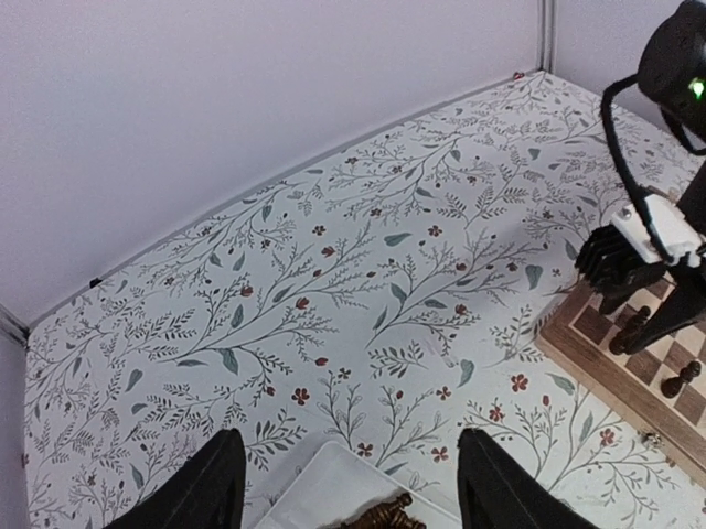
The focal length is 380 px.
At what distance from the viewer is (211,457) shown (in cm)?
7.6

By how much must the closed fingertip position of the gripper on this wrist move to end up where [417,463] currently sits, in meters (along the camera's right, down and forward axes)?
(0.054, 0.114, 0.177)

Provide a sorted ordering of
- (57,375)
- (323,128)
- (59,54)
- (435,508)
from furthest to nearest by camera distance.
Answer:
(323,128)
(57,375)
(59,54)
(435,508)

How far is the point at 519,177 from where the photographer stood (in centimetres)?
46.1

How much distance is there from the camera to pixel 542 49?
669mm

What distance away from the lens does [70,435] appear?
333mm

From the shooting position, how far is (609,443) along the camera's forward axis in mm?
237

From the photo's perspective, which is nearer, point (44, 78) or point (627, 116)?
point (44, 78)

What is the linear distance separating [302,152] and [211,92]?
0.597ft

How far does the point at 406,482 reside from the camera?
26.3cm

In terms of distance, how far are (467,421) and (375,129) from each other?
0.49 meters

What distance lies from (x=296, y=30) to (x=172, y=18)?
0.17 metres

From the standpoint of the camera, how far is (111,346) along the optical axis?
0.41 meters

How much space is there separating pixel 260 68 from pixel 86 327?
17.46 inches

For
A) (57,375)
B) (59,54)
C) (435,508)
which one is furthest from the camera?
(57,375)

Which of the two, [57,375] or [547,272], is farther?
[57,375]

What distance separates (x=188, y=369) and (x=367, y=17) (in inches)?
21.25

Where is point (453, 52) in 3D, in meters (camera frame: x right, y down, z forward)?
(0.188, -0.374, 0.593)

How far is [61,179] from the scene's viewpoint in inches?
16.17

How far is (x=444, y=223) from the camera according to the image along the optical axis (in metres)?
0.43

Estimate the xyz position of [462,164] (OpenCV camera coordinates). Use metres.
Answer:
(0.158, -0.132, 0.499)

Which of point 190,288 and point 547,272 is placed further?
point 190,288

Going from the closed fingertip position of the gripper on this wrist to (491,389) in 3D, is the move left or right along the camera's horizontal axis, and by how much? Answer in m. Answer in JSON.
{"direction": "right", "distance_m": 0.122}

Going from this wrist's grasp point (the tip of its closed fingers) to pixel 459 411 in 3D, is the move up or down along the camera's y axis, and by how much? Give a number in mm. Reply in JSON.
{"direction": "down", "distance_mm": 77}

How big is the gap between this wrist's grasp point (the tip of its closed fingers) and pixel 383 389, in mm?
237

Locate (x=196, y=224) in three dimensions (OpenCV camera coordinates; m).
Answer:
(-0.232, -0.053, 0.538)

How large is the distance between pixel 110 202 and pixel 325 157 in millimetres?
341
